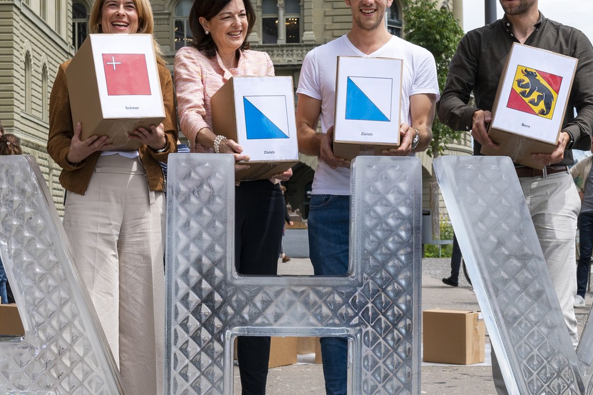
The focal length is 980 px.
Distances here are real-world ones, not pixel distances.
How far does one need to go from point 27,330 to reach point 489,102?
198 centimetres

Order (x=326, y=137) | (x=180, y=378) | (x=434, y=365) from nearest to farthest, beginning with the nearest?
(x=180, y=378) < (x=326, y=137) < (x=434, y=365)

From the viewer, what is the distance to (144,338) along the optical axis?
152 inches

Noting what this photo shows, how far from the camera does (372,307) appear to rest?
3.01 metres

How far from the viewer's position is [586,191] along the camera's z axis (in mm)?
9839

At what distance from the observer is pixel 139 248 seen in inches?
151

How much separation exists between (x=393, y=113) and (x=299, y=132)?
2.40 feet

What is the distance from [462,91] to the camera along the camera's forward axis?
3.91 meters

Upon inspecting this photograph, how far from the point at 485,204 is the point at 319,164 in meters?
1.01

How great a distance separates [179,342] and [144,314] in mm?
960

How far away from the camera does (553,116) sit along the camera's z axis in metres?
3.22

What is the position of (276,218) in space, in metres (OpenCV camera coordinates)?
(-0.08, 0.08, 3.91)

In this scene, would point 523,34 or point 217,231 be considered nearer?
point 217,231

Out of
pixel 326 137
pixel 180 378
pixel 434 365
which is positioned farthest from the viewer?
pixel 434 365

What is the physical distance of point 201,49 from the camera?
3.93m

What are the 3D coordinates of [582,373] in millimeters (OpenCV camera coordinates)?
(897, 553, 3086)

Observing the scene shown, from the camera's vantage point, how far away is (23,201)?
10.1ft

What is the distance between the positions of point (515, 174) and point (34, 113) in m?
32.2

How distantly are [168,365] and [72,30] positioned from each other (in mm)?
43032

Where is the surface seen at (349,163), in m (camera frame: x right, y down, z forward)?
(0.20, -0.13, 3.71)

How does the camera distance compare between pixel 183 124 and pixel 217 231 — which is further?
pixel 183 124

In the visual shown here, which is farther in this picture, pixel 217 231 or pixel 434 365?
pixel 434 365

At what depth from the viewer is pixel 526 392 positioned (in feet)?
9.96
